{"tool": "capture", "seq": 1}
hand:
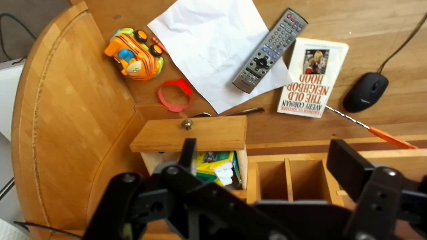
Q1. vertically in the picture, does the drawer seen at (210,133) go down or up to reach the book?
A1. Up

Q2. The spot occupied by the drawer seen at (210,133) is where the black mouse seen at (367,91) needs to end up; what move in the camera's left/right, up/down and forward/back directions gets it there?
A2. 0.336 m to the left, 0.085 m down and 0.097 m back

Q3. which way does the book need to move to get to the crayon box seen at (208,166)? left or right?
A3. Left

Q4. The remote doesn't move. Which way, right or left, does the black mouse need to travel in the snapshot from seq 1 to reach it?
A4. Left

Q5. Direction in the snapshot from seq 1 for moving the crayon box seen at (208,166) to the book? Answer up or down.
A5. Up

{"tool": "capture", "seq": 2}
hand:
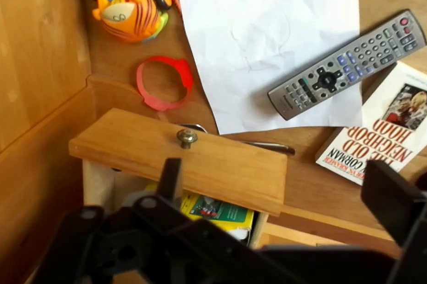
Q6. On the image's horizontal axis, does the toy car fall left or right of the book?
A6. Left

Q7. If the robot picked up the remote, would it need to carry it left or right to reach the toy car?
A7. Left

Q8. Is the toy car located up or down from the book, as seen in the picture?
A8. Up

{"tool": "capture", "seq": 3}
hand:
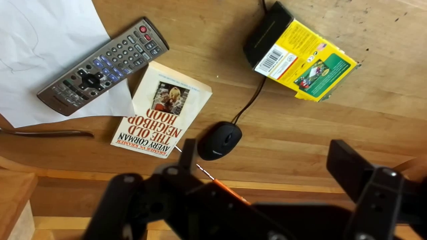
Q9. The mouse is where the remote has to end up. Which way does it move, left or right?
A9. Right

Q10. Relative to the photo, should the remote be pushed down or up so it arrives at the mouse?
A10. Down

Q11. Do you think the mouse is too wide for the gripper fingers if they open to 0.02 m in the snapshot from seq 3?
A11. Yes

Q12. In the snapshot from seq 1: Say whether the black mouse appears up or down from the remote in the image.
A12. Down

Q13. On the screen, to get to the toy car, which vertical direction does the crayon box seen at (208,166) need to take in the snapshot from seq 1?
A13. Up

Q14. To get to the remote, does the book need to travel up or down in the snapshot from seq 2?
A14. Up

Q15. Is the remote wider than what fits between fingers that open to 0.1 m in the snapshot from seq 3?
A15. No

